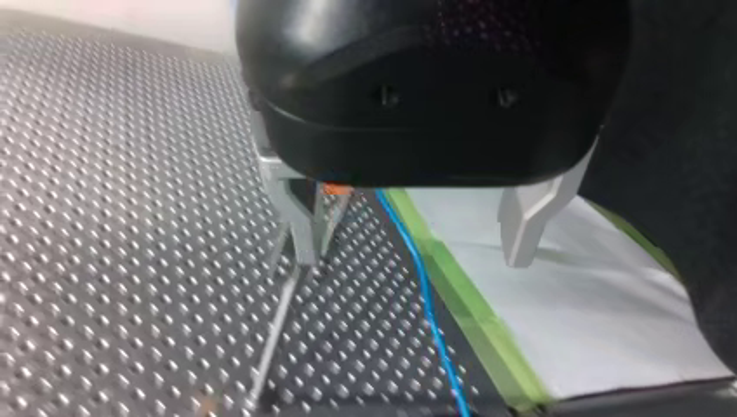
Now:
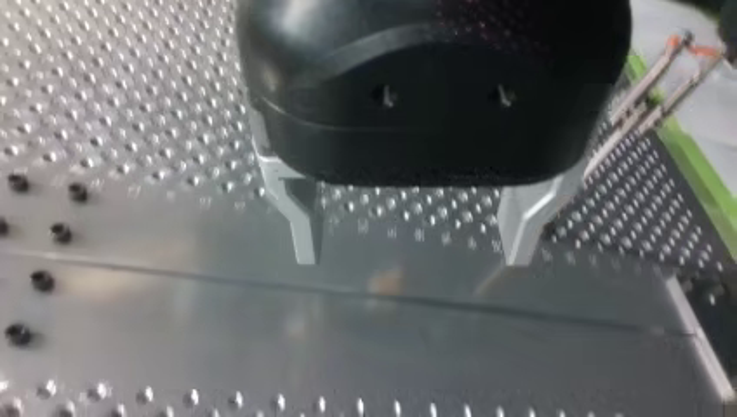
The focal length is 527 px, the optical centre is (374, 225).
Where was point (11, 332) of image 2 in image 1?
out of view
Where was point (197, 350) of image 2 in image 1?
out of view
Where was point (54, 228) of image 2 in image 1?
out of view
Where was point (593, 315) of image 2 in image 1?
out of view
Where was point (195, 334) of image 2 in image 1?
out of view
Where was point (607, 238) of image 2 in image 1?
[342, 387]
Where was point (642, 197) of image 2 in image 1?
[387, 324]
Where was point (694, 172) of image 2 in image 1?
[446, 282]
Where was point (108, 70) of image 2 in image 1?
out of view
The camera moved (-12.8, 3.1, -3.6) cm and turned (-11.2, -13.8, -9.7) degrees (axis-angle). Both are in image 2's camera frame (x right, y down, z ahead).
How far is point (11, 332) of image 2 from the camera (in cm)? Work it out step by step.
In image 1: out of view, so can't triangulate
Depth: about 23.8 cm
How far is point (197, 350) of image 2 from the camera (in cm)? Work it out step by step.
In image 1: out of view, so can't triangulate
Depth: about 26.0 cm
